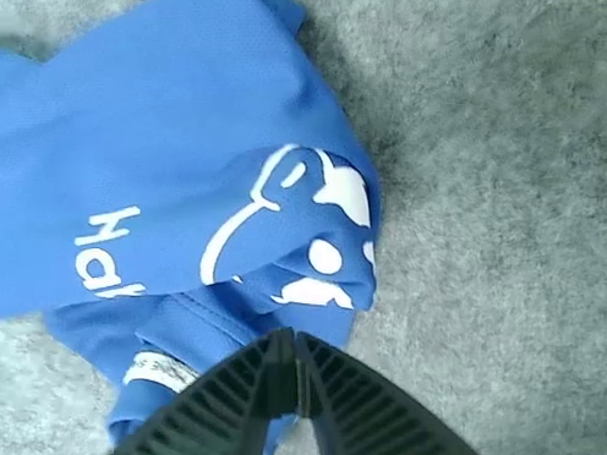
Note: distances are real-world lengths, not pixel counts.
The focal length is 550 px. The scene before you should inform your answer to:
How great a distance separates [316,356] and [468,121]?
0.133 m

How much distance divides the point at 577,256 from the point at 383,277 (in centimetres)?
7.7

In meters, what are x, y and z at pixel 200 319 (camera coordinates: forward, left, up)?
(0.206, 0.038, -0.034)

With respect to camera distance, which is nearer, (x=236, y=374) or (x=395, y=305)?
(x=236, y=374)

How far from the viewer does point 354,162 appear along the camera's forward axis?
18.5 cm

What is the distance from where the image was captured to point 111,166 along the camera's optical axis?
0.650 feet

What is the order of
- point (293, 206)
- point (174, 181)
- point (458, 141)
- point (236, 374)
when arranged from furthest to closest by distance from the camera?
point (458, 141)
point (174, 181)
point (293, 206)
point (236, 374)

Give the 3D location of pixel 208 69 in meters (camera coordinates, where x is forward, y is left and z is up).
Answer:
(0.190, 0.032, 0.053)

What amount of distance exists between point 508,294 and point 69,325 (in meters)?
0.187

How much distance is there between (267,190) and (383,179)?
6.5 centimetres

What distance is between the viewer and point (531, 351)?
0.732 feet

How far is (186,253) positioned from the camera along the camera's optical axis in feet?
0.586

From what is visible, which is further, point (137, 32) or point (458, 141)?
point (458, 141)

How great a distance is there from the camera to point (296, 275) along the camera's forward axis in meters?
0.182

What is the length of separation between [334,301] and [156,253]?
6.0 cm

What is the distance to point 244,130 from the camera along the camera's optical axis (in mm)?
188

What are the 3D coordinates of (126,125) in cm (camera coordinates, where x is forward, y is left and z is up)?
(19.6, 6.1, 3.5)

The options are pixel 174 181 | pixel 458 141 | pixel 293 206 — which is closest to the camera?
pixel 293 206

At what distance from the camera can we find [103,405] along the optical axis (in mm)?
255

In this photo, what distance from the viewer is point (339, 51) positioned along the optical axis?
219 millimetres

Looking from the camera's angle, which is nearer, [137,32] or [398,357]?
[137,32]

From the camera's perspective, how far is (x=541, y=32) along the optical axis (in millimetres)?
207

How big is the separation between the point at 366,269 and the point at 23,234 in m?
0.121
